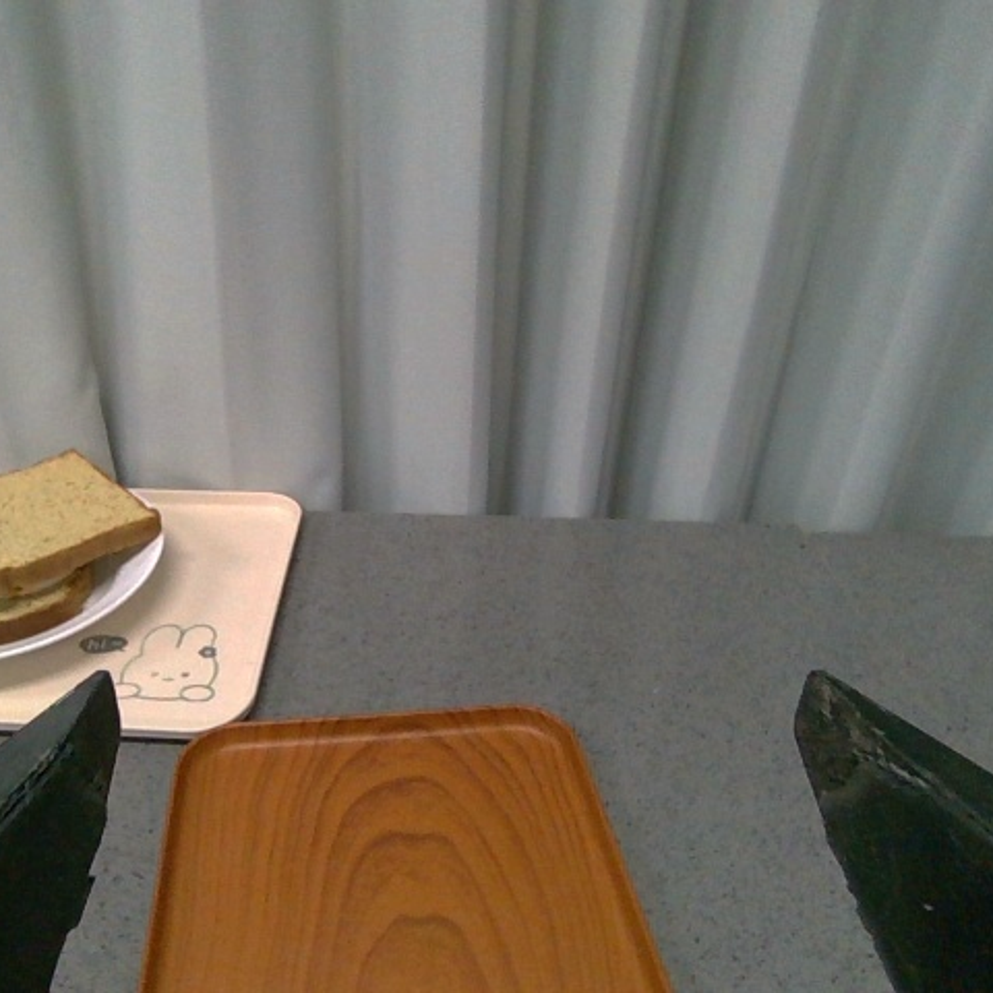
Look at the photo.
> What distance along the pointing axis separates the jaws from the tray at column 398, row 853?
approximately 19 centimeters
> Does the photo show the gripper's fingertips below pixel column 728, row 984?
no
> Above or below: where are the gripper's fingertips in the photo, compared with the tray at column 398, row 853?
above
